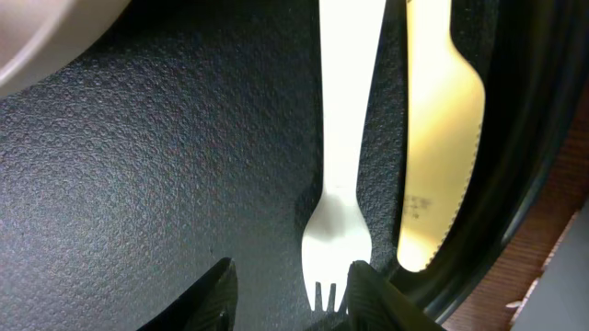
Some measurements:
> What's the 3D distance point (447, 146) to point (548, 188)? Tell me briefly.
Estimated: 1.8 in.
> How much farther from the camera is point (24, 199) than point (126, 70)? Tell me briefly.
Close to 0.9 in.
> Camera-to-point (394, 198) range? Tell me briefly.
I'd say 4.7 in.
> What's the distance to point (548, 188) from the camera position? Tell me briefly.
Somewhere near 4.5 in.
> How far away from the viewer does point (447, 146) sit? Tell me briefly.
Roughly 4.2 in.
